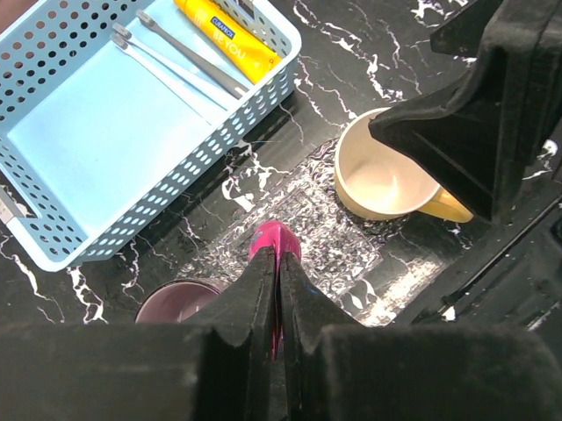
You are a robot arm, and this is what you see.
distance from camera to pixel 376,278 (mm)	371
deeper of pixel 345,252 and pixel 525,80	pixel 345,252
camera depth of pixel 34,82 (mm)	400
